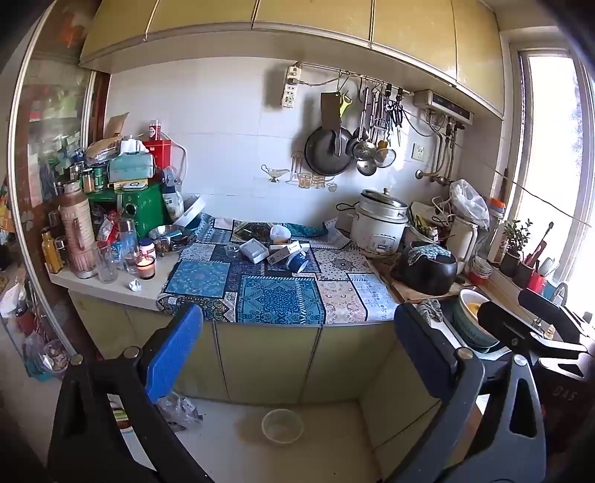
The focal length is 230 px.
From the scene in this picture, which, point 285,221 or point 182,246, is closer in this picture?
point 182,246

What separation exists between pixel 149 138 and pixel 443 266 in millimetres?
1283

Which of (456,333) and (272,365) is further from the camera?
(272,365)

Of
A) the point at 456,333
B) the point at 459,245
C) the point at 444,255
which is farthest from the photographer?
the point at 459,245

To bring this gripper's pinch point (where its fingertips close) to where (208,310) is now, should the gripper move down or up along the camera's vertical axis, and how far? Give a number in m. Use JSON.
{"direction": "down", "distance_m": 0.159}

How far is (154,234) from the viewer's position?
28.50 inches

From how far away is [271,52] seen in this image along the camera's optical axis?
68.0cm

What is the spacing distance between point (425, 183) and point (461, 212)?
1.029 feet

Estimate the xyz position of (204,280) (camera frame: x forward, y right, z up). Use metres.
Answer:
(0.676, -0.297, -0.129)

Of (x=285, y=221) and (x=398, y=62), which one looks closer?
(x=398, y=62)

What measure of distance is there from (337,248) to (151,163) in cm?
86.8

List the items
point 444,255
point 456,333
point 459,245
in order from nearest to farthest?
point 456,333, point 444,255, point 459,245

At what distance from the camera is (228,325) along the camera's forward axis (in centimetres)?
62.7

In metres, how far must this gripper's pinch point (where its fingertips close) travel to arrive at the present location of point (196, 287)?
0.603

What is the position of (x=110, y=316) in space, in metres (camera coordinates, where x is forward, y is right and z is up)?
(0.571, -0.666, -0.272)

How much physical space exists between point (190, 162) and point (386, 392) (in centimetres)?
130.9

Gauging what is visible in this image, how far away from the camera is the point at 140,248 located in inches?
25.44

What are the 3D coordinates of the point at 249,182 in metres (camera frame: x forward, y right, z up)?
(0.993, -0.219, 0.256)

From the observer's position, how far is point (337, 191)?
1060mm

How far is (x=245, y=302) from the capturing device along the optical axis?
621 millimetres

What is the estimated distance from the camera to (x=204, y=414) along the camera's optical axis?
2.654 ft

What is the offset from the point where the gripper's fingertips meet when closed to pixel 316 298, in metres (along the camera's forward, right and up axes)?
(0.546, 0.055, -0.144)

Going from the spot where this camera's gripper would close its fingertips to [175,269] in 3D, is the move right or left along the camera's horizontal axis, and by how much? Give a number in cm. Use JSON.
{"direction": "left", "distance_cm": 41.6}

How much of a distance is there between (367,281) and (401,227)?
0.296 m

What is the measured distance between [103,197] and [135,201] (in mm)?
161

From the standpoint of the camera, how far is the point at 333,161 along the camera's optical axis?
36.67 inches

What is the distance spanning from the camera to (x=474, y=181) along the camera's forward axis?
0.943m
